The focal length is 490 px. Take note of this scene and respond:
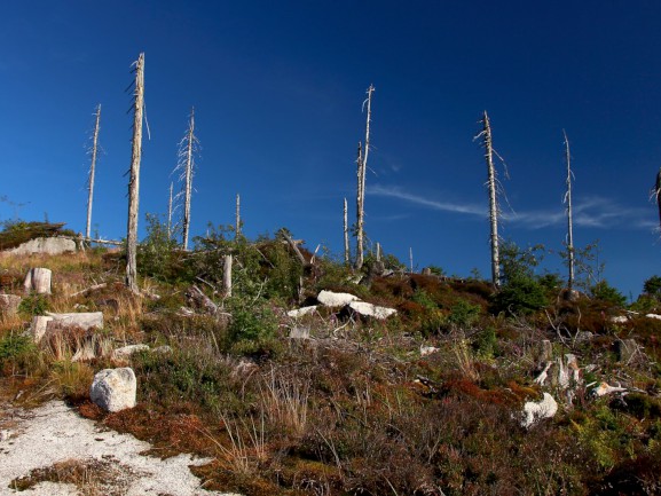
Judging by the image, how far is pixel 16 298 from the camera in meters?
13.7

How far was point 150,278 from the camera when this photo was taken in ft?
65.3

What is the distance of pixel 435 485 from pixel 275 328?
5.44 metres

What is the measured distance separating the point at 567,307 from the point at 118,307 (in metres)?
15.2

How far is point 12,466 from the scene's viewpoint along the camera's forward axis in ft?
17.9

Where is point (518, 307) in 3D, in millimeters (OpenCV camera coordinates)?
(6877, 2185, 18038)

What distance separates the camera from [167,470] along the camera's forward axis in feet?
18.0

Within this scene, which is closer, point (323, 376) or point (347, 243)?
point (323, 376)

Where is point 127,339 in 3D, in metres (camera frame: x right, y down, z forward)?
(-4.29, 1.94, 10.52)

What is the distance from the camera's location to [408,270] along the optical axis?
25911mm

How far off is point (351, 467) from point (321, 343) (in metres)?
4.42

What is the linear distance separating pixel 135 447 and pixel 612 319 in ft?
50.2

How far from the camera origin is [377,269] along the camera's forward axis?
2326 cm

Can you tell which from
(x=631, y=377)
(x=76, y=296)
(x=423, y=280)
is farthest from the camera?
(x=423, y=280)

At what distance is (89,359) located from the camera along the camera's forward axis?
8975 mm

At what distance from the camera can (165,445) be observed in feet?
20.1

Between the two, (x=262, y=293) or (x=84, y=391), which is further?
(x=262, y=293)

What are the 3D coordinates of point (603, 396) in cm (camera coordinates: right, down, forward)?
(449, 245, 810)

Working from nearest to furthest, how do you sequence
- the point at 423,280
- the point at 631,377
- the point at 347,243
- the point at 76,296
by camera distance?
the point at 631,377
the point at 76,296
the point at 423,280
the point at 347,243

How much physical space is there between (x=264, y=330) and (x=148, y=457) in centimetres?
402

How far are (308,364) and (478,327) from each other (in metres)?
7.49

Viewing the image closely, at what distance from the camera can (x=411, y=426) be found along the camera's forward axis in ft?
19.9
